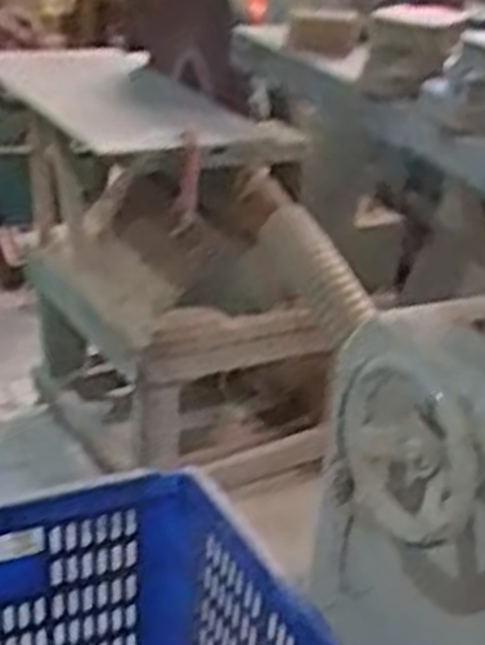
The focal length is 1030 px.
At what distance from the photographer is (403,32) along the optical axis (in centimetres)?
68.7

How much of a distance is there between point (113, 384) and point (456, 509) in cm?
127.7

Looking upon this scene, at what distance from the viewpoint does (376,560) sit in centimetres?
90.7

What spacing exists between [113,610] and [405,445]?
0.454 metres

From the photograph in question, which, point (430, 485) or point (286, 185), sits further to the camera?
point (286, 185)

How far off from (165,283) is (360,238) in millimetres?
301

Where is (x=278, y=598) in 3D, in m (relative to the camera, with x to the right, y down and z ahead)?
(0.032, 0.245, 0.894)

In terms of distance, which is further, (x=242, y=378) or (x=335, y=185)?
(x=242, y=378)

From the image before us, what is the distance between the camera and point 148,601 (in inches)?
43.04

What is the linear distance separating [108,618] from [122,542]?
0.333ft

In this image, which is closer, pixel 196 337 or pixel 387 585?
pixel 387 585

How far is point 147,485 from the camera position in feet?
3.322

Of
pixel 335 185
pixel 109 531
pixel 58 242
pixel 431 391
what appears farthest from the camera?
pixel 58 242

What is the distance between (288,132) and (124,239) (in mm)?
409

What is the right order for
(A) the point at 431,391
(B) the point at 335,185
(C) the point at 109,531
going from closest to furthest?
(A) the point at 431,391, (C) the point at 109,531, (B) the point at 335,185

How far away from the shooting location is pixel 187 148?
4.042ft

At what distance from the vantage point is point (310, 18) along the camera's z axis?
2.560ft

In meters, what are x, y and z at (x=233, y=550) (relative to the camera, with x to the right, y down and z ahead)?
(-0.009, 0.214, 0.950)

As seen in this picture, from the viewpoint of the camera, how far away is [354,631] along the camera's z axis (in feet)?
3.121

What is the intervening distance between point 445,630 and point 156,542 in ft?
1.146

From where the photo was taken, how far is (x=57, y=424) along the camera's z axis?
5.901 feet

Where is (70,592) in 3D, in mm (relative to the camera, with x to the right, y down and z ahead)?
(-177, 276, 1037)

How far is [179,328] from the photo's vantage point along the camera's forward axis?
1435 mm
